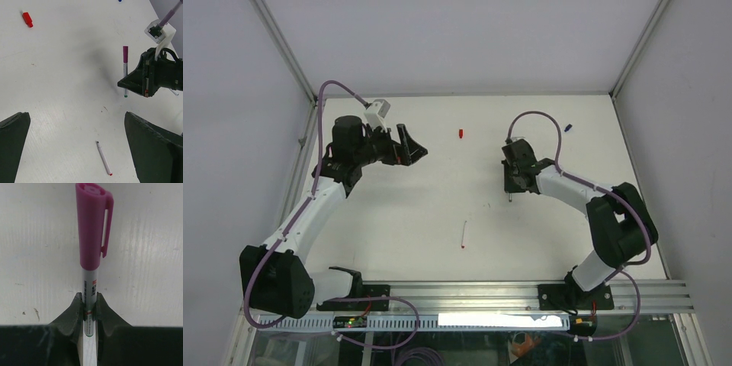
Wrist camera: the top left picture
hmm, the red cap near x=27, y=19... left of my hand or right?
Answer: left
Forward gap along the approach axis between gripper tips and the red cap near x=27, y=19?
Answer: 28.9 centimeters
